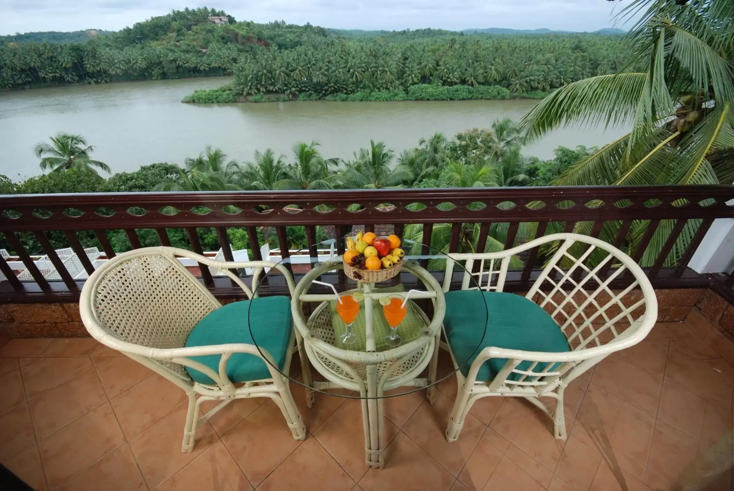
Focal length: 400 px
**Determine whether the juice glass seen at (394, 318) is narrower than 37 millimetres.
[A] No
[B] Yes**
[A] No

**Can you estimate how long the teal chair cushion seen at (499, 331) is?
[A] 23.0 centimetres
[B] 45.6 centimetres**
[B] 45.6 centimetres

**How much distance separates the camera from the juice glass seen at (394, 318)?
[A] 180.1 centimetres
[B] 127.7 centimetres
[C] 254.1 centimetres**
[B] 127.7 centimetres

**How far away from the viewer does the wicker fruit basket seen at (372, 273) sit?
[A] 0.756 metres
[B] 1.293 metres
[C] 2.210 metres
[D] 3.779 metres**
[B] 1.293 metres

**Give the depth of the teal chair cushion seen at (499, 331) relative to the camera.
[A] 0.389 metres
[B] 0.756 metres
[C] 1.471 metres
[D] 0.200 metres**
[C] 1.471 metres

